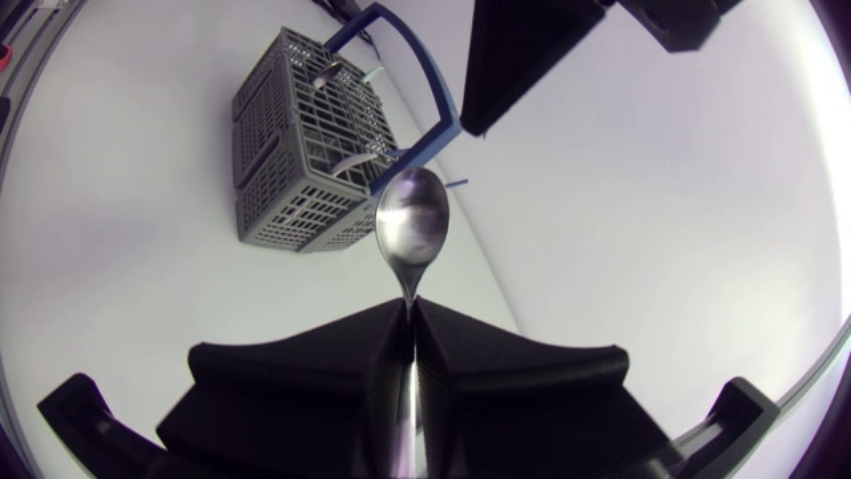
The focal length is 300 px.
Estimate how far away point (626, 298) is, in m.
0.597
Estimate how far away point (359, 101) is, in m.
0.318
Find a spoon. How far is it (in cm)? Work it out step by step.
Position in the image: (411, 225)
Endpoints: (376, 214), (441, 250)
Apparent size = √((441 - 376)² + (250 - 214)²) = 74 px
Real size ≈ 2.6 cm
Distance = focal length × real size / apparent size = 300 × 2.6 / 74 = 10.5 cm
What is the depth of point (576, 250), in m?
0.668
